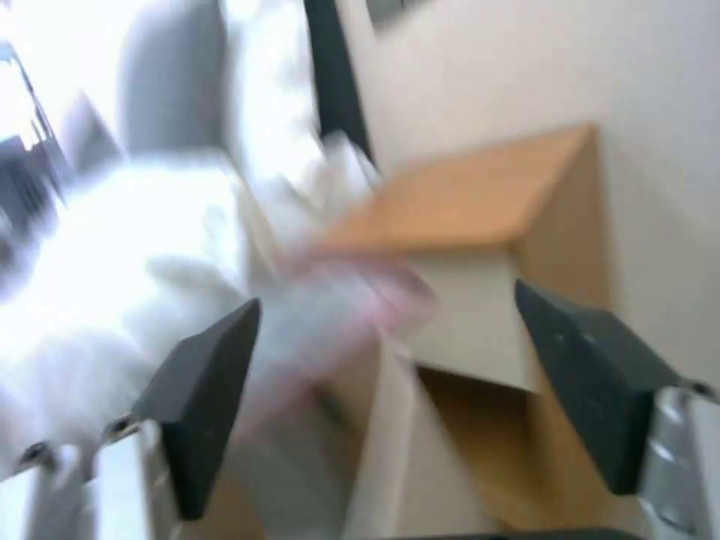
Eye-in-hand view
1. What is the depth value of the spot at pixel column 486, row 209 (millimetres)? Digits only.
464
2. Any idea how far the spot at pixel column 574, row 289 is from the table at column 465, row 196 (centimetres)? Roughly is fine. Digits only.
18
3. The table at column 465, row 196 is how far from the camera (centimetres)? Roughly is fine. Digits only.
53
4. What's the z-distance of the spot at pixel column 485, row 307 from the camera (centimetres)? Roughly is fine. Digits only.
45
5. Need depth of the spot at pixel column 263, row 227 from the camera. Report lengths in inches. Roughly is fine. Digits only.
21
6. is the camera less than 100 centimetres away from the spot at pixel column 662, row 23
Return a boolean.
true
